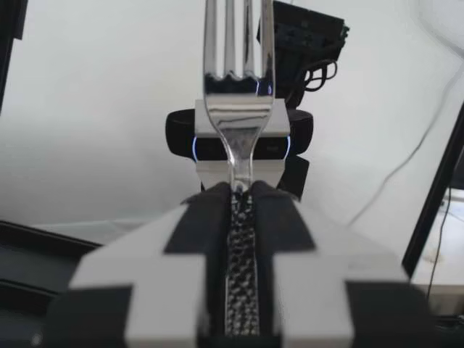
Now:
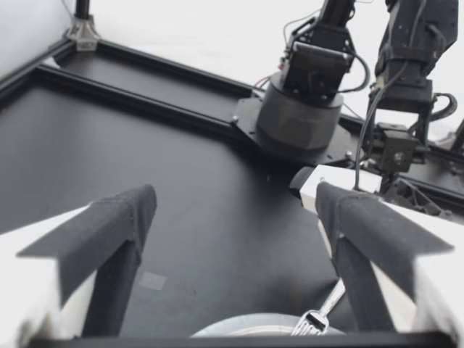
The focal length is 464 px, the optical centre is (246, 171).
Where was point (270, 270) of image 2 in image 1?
out of view
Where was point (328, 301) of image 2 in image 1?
out of view
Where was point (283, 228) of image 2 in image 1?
out of view
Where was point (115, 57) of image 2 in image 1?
[13, 240]
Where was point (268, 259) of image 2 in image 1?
out of view
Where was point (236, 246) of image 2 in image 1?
out of view
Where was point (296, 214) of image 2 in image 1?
out of view
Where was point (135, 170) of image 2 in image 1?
out of view
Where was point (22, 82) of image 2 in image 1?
out of view
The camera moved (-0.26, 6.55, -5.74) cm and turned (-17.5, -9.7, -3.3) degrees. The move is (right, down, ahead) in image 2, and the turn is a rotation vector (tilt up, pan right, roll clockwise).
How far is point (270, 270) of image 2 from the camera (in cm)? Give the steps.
Same point in image 1: out of view, so can't triangulate
Estimated depth ≈ 50.5 cm
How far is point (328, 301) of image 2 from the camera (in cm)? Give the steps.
Same point in image 1: out of view, so can't triangulate
Estimated depth ≈ 48.6 cm
